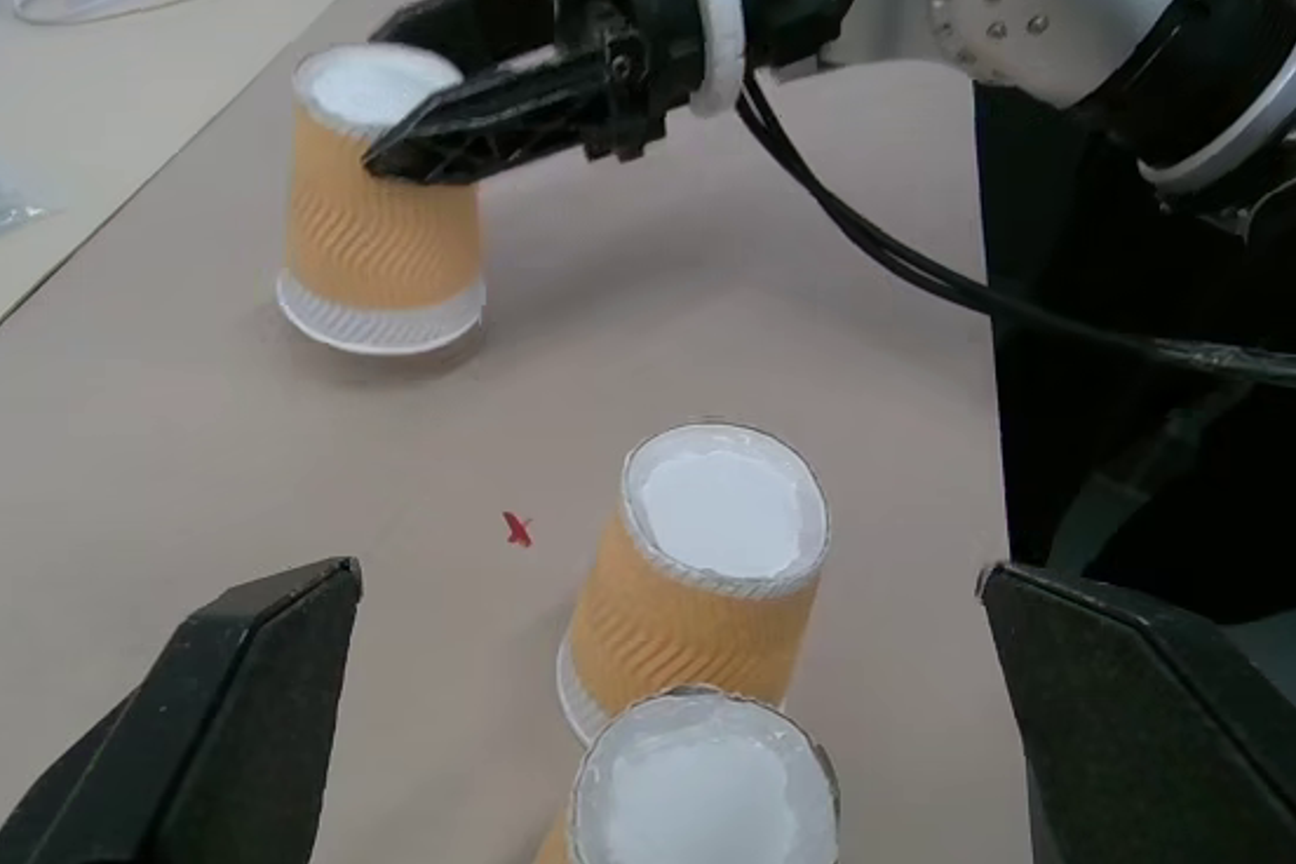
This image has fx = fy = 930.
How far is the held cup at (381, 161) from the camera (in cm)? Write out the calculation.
Physical span ≈ 10.2 cm
Opposite edges: (381, 43), (381, 355)
Span in the image = 355 − 43 = 312 px
Depth = focal length × physical span ÷ span in the image = 930 × 10.2 ÷ 312 = 30.4 cm
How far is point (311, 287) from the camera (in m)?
0.325
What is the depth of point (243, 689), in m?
0.071
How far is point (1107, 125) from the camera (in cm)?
30.0
